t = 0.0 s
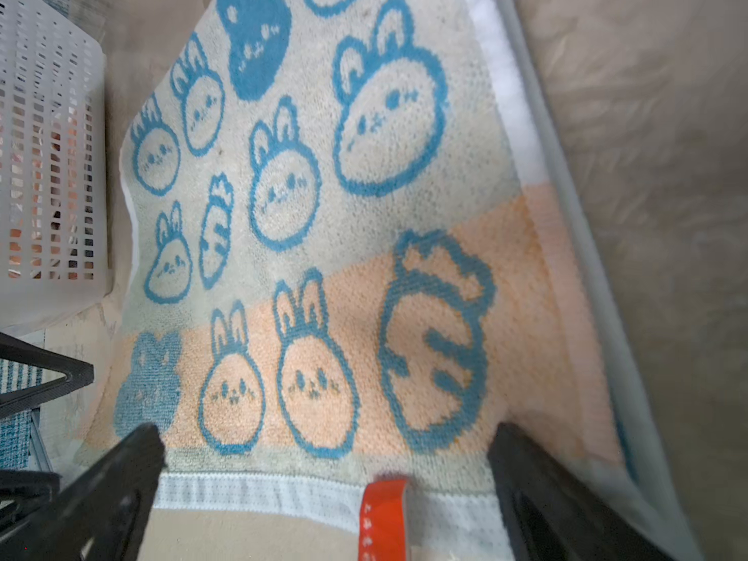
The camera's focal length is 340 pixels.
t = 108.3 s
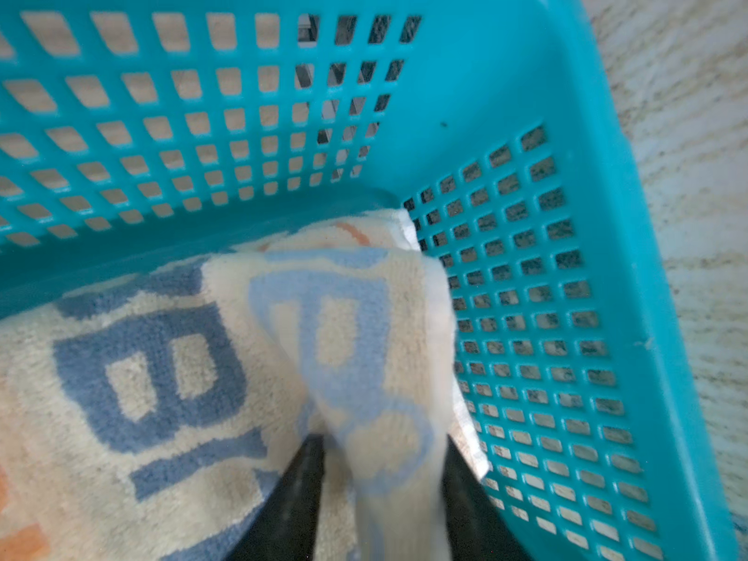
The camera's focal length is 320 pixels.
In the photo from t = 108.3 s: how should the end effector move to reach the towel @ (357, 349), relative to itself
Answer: left by 5 millimetres, up by 32 millimetres and forward by 7 millimetres
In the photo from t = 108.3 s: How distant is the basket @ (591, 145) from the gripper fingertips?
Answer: roughly 111 millimetres
